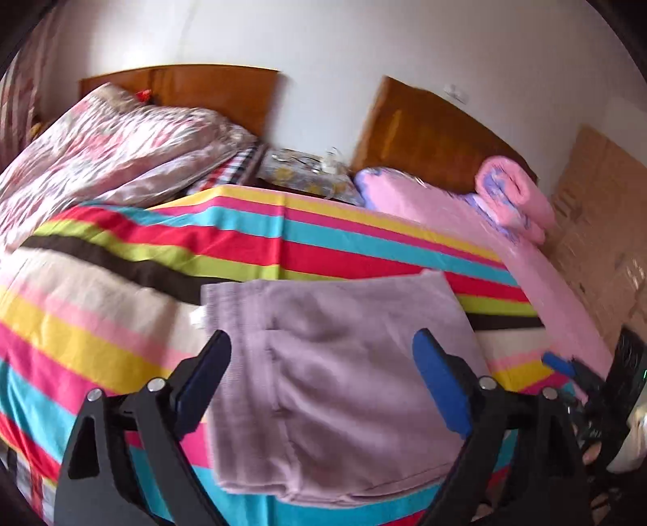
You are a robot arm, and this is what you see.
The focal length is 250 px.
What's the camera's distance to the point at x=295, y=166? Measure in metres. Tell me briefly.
The distance from the camera to the point at x=295, y=166 is 1.276 metres.
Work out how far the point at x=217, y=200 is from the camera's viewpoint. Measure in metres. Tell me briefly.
The point at x=217, y=200 is at a depth of 0.439 metres.
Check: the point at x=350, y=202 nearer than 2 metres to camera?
Yep
